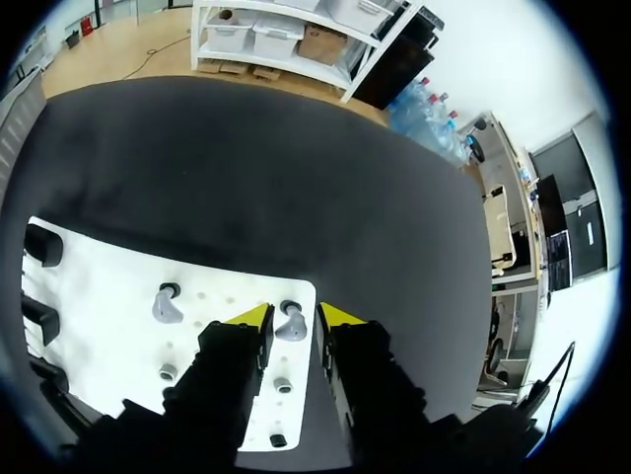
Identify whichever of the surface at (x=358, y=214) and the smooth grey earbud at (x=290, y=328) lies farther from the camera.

I think the surface at (x=358, y=214).

